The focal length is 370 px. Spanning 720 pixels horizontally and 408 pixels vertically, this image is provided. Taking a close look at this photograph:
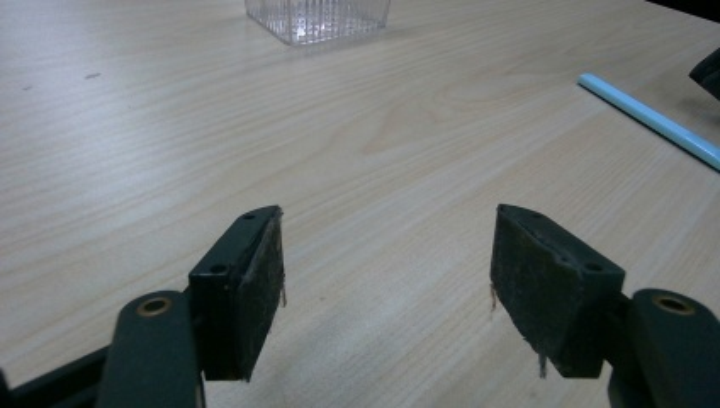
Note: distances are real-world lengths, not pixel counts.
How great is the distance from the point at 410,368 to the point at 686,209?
17.8 centimetres

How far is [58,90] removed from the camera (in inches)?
8.12

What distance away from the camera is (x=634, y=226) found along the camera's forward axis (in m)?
0.178

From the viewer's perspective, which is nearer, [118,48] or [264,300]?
[264,300]

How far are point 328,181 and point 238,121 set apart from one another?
0.068 metres

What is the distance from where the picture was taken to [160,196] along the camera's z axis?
6.26 inches

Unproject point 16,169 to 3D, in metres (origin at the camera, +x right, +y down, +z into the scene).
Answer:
(-0.151, -0.015, 0.161)

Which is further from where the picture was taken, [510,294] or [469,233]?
[469,233]

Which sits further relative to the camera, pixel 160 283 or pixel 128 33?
pixel 128 33

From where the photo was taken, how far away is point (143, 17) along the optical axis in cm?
29.0

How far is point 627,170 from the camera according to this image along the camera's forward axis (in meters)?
0.211

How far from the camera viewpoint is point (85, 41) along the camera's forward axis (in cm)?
25.2

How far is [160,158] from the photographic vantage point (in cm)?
17.6

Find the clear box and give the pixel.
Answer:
(318, 19)

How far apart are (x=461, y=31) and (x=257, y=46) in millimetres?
187

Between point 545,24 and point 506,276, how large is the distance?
0.385 m

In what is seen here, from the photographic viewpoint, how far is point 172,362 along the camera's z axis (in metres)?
0.052

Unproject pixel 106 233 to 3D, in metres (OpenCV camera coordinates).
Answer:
(-0.099, 0.011, 0.142)

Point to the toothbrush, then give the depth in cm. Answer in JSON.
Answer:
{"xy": [654, 119], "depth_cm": 24.1}
